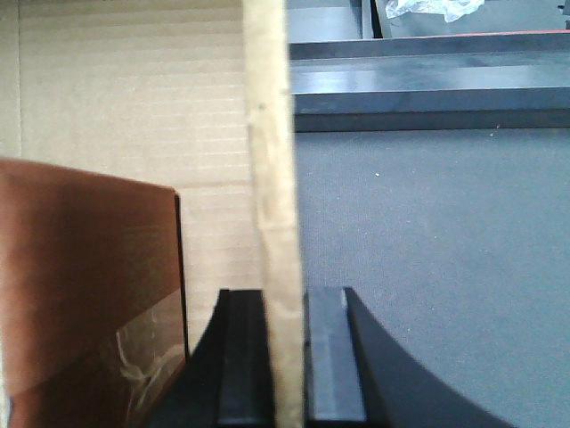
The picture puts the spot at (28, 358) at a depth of 0.11 meters.
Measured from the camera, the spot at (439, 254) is 0.57 meters away.
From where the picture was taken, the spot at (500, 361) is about 0.47 meters away.
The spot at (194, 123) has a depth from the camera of 0.27 meters.
